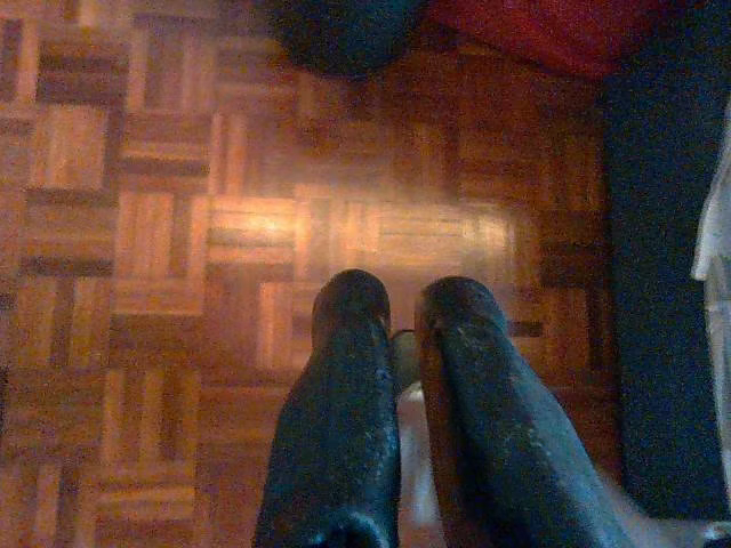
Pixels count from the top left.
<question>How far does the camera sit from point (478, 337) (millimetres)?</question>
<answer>72 millimetres</answer>
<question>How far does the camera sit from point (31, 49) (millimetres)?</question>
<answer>674 millimetres</answer>
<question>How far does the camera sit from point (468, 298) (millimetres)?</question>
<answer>83 millimetres</answer>
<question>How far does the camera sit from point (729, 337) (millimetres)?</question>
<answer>474 millimetres</answer>
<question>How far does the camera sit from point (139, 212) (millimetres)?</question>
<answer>652 millimetres</answer>
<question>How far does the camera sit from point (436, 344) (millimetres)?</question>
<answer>77 millimetres</answer>
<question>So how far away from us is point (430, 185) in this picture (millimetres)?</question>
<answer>710 millimetres</answer>
